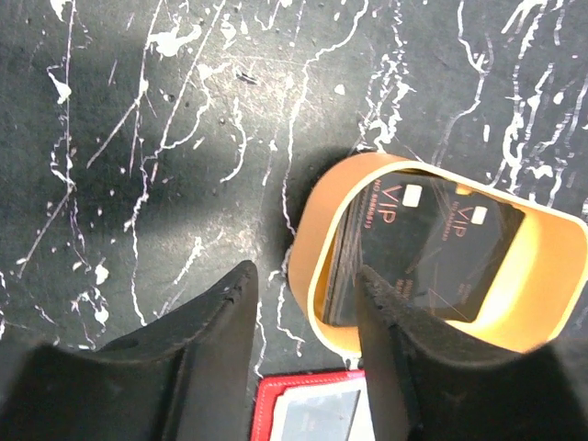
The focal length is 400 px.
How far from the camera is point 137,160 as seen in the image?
0.593 feet

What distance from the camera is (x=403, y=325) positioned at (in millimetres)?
86

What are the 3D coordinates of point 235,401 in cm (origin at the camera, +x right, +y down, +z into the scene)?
(-1.7, 5.3, 11.7)

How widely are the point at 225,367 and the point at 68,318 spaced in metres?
0.127

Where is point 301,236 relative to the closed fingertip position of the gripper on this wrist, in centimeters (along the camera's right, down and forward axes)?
(0.0, -1.1, 5.2)

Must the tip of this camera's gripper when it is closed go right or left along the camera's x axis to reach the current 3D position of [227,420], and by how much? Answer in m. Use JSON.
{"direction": "left", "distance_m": 0.022}

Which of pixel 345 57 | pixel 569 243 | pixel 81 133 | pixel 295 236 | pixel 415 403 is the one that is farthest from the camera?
pixel 569 243

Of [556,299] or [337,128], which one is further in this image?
[556,299]

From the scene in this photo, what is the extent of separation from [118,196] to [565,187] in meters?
0.289

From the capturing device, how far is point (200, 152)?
188 mm

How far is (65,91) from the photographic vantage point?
0.164 meters

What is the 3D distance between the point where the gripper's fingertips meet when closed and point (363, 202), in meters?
0.060

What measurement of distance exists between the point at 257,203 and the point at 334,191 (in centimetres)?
4.3

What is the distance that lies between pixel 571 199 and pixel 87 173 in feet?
1.021

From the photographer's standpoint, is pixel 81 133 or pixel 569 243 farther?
pixel 569 243

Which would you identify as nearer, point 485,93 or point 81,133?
point 81,133

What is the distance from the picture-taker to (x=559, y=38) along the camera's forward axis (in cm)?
23.3

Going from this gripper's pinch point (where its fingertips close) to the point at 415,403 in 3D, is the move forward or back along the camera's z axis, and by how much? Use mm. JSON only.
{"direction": "back", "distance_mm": 80}

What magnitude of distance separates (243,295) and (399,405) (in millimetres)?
62

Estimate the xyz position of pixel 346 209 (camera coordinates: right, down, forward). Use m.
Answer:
(0.026, -0.005, 0.194)

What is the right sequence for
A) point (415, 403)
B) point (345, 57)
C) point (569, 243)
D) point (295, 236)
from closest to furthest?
point (415, 403) < point (345, 57) < point (295, 236) < point (569, 243)

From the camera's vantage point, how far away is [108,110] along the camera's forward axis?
0.171 metres

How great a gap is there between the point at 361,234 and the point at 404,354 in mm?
125

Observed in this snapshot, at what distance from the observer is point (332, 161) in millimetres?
211

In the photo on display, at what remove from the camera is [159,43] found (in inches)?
6.67

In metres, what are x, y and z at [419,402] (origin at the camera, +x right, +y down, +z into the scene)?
(0.022, 0.031, 0.067)

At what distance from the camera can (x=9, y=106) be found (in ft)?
0.525
